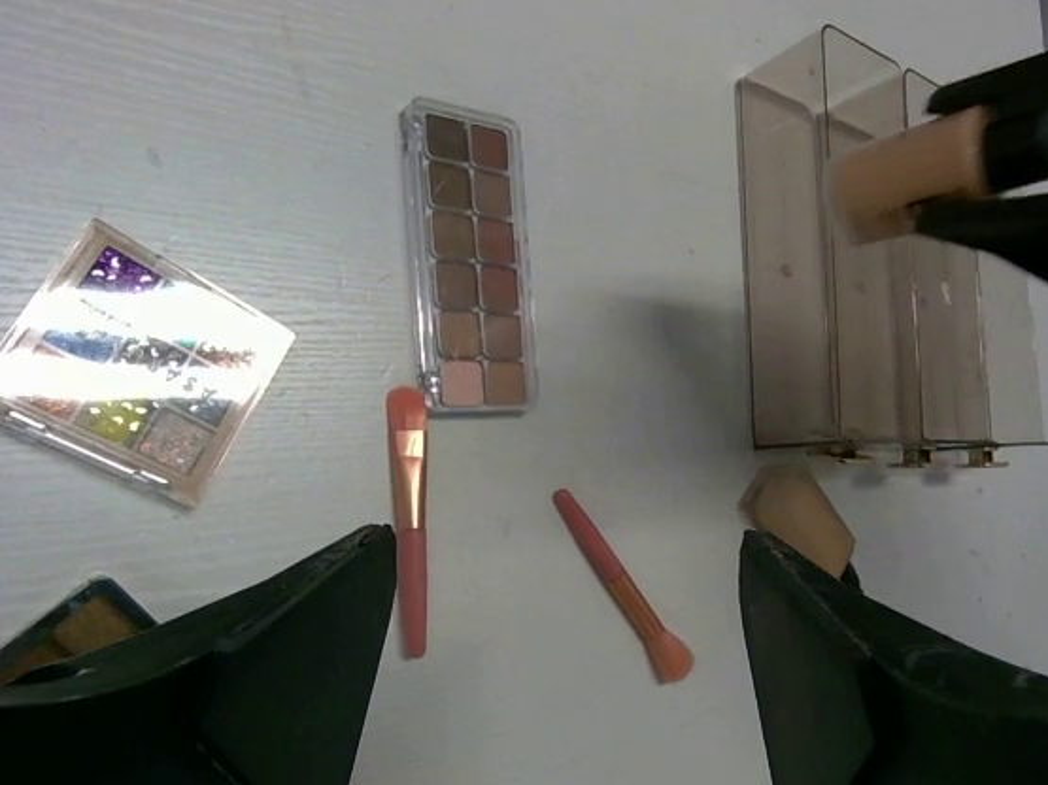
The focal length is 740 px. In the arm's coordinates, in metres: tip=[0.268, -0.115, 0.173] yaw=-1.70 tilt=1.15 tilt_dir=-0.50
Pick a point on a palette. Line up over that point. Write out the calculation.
Palette: pixel (136, 368)
Where the gripper would land: (310, 548)
Offset right in the image: about -0.061 m
Offset up in the image: about 0.059 m
Image right, in the arm's axes = (cos(yaw), sin(yaw)) = (cos(-1.70), sin(-1.70)) = (-0.129, -0.992)
Image up, in the arm's axes = (-sin(yaw), cos(yaw)) = (0.992, -0.129)
Move = offset right * image right + offset up * image up = -0.061 * (-0.129, -0.992) + 0.059 * (0.992, -0.129) = (0.066, 0.053) m
Target = tip + move = (0.268, -0.115) + (0.066, 0.053) = (0.334, -0.062) m
Distance to move = sqrt(0.066^2 + 0.053^2) = 0.085 m
Lined up to begin with (within 0.02 m)? 0.085 >= 0.02, so no
